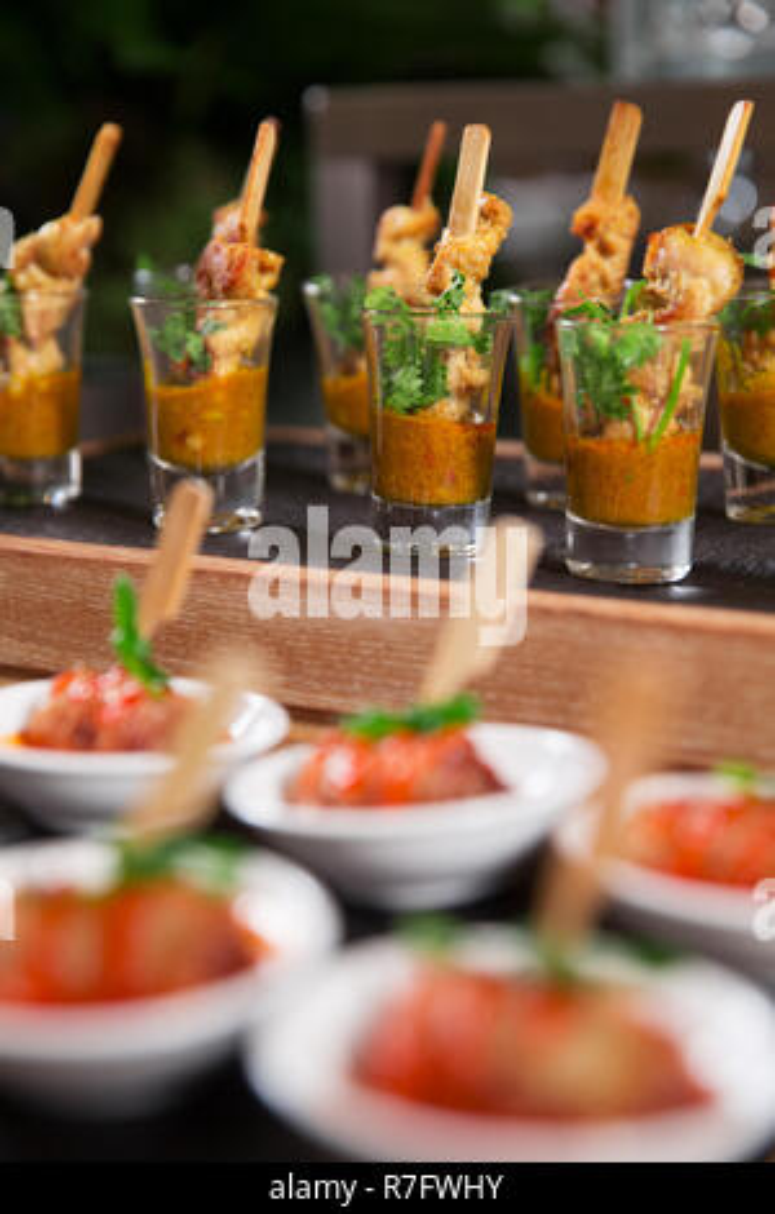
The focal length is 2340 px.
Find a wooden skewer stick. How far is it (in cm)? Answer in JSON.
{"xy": [626, 765], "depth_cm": 47.5}
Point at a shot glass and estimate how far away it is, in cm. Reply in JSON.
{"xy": [634, 445], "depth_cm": 64.8}
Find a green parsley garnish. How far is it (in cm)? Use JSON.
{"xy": [424, 344], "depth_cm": 67.2}
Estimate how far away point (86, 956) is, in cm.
46.9
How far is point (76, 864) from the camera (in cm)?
50.9
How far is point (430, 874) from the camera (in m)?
0.524
